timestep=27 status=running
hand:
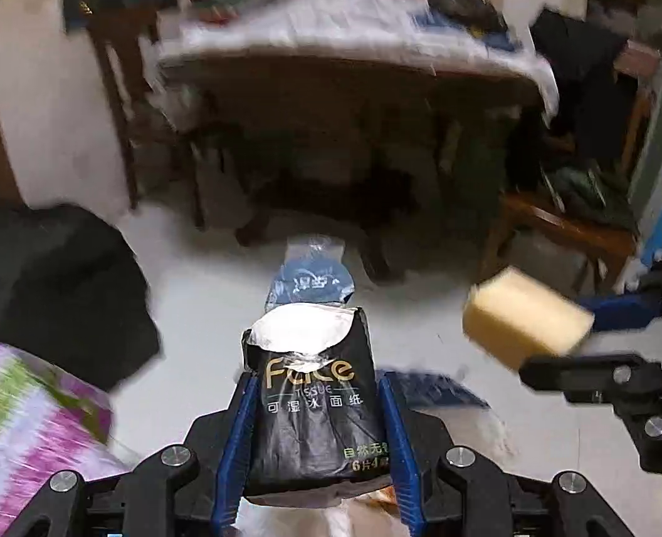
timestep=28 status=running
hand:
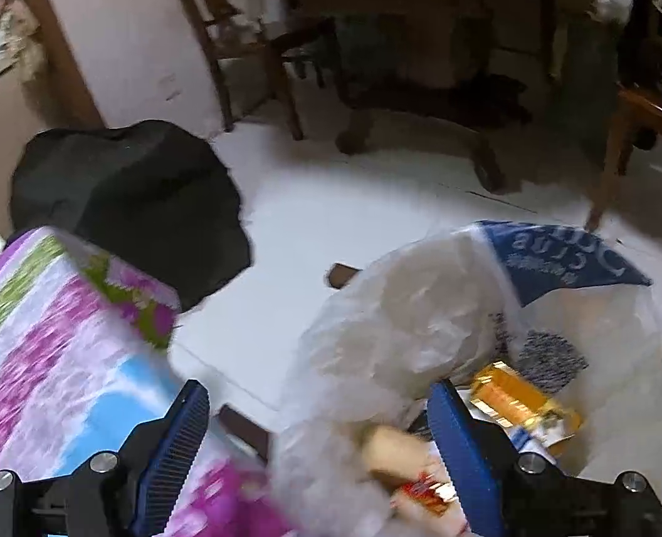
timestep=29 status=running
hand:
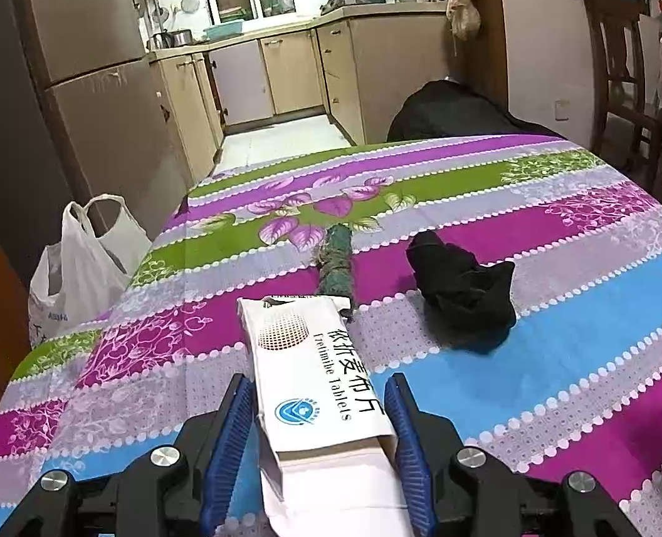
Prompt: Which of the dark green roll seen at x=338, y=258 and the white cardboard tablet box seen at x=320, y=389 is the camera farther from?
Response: The dark green roll.

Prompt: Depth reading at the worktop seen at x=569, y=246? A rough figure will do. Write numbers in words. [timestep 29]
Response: Eleven inches.

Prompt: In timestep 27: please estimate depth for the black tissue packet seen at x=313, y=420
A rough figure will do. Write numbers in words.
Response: Four inches.

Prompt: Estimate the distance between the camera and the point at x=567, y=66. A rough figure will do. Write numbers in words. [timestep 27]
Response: Thirty-three inches.

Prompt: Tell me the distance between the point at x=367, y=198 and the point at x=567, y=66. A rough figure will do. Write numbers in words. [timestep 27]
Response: Thirty-one inches.

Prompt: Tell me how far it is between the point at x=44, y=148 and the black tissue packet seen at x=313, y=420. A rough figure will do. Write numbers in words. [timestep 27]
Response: Sixty inches.

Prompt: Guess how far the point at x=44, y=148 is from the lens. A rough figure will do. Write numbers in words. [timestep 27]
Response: Forty-three inches.

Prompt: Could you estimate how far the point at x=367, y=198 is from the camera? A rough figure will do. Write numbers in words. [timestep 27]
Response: Fifty inches.

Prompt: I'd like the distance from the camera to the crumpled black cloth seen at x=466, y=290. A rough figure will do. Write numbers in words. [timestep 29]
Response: Eight inches.

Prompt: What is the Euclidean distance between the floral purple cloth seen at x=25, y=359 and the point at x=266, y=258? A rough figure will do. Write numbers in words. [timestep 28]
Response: Thirty-one inches.

